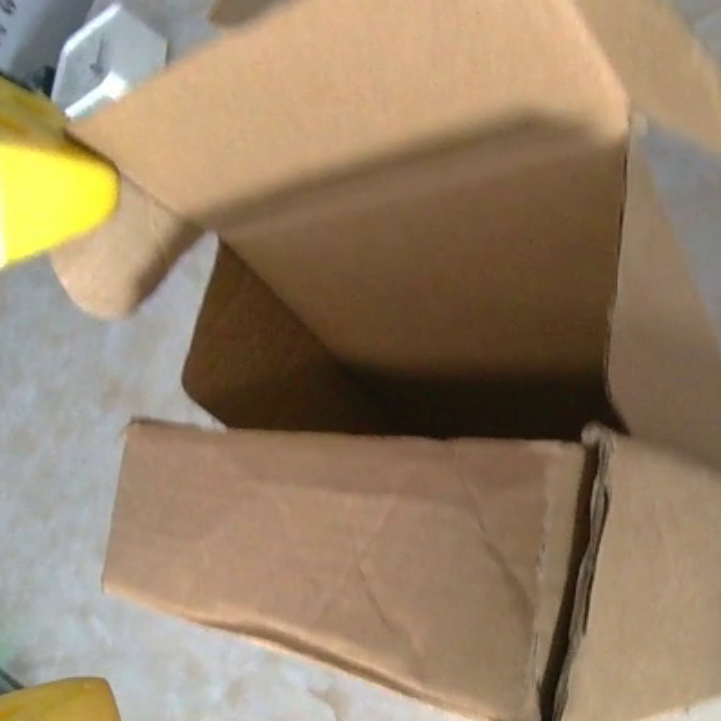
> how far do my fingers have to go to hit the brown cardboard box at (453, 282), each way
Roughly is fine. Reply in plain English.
About 0 centimeters left, 3 centimeters up and 13 centimeters forward.
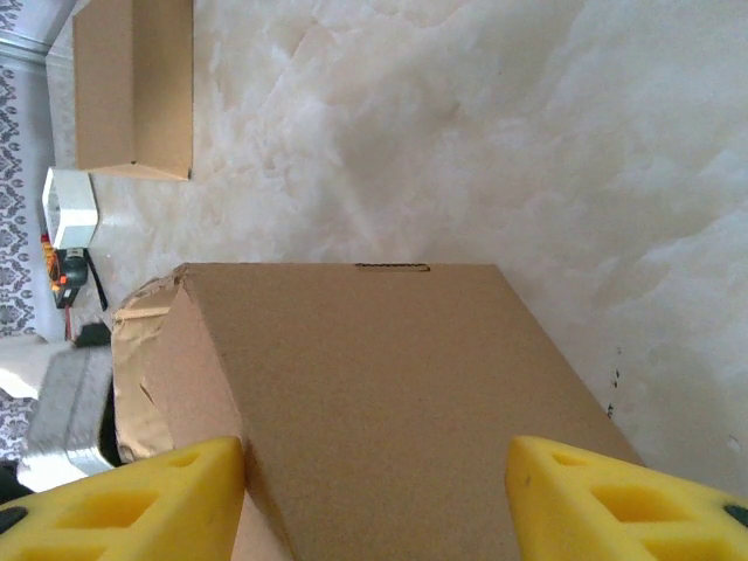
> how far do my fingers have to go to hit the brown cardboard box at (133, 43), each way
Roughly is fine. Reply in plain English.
About 19 centimeters left, 9 centimeters up and 34 centimeters forward.
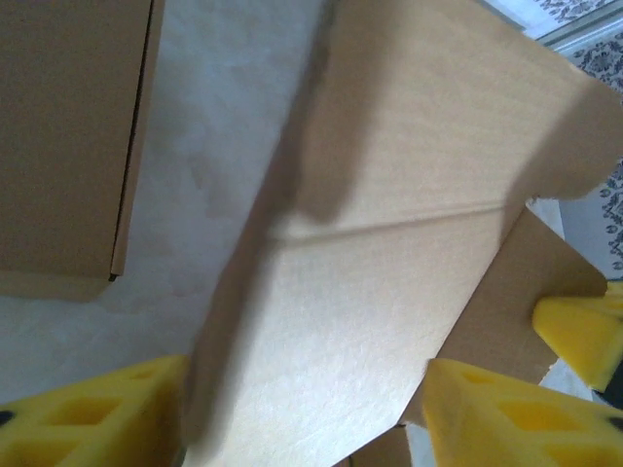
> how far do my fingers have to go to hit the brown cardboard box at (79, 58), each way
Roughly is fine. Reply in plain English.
About 9 centimeters left, 7 centimeters up and 9 centimeters forward.
